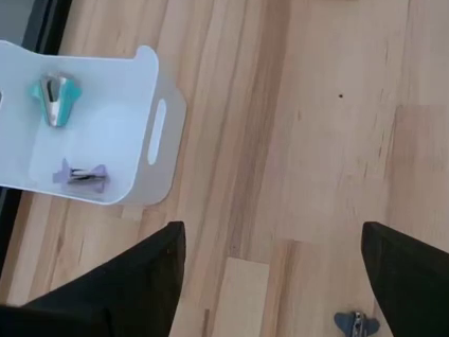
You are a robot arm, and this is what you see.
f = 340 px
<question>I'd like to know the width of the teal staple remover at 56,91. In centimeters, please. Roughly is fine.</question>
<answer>About 5 cm across.</answer>
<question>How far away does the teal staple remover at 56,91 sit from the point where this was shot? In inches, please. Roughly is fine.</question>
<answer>Close to 15 in.</answer>
